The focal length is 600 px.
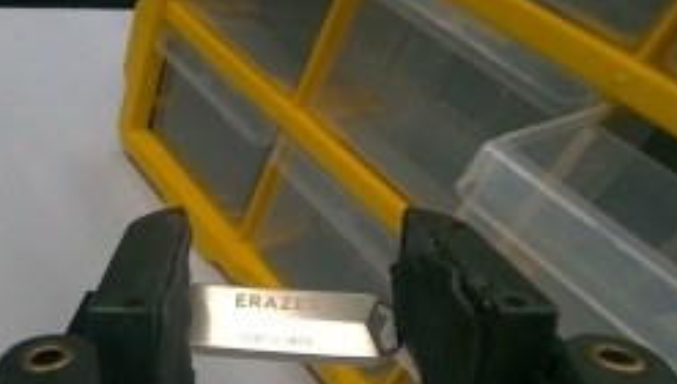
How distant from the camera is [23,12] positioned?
0.516 meters

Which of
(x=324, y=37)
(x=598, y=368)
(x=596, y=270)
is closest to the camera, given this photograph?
(x=598, y=368)

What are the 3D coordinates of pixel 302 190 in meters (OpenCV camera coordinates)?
(-0.019, -0.001, 0.299)

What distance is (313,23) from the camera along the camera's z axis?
0.948ft

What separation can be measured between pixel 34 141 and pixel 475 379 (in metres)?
0.389

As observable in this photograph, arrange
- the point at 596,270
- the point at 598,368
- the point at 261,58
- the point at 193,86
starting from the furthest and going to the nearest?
1. the point at 193,86
2. the point at 261,58
3. the point at 596,270
4. the point at 598,368

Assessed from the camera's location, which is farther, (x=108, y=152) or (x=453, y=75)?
(x=108, y=152)

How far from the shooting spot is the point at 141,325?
6.9 cm

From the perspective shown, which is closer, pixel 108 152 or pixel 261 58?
pixel 261 58

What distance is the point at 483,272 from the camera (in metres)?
0.083

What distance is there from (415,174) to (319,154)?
0.169ft

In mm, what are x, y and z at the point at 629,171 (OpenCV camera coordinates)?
(91, -6, 207)

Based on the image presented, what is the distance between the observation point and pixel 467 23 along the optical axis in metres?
0.235

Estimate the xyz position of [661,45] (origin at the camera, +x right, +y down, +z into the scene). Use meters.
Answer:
(0.098, -0.045, 0.202)

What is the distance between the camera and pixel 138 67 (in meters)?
0.378

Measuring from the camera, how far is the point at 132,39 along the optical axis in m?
0.377

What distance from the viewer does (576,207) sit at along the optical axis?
14.2 centimetres

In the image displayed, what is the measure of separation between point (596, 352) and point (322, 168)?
9.10 inches

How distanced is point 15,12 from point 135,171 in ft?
0.779

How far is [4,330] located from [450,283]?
263 millimetres

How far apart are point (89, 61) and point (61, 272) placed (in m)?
0.252

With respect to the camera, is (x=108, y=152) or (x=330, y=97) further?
(x=108, y=152)

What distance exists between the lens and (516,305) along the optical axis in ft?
0.255
